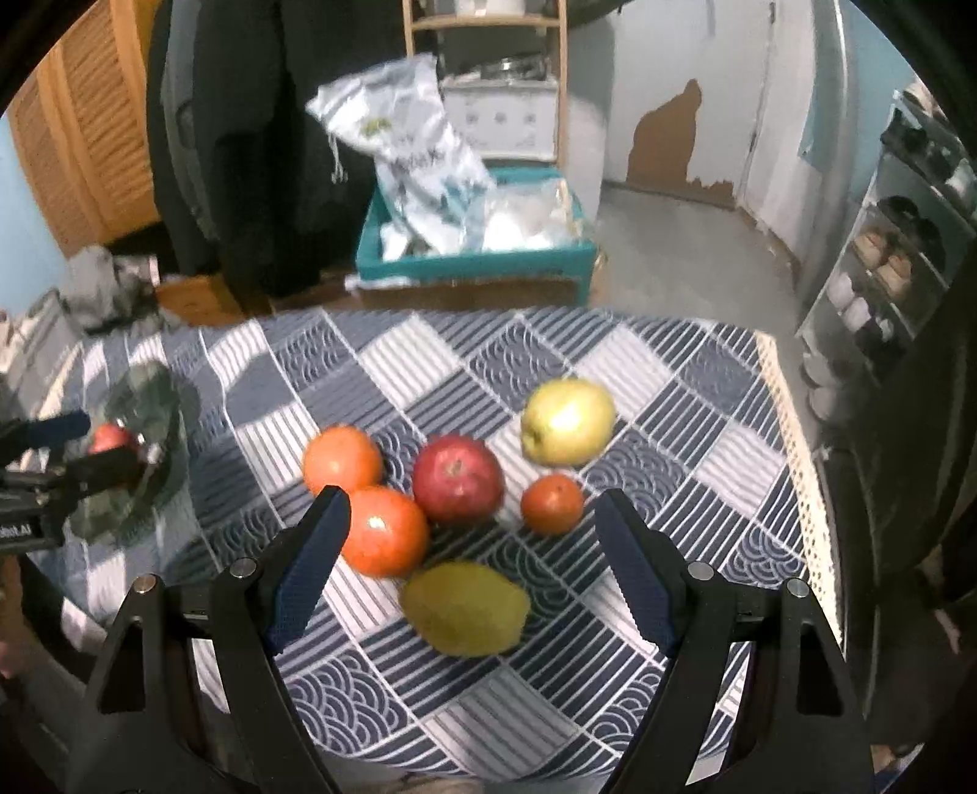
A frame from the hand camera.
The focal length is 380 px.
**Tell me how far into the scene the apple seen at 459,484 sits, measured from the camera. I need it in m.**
~0.246m

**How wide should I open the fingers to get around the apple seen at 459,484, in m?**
~0.064m

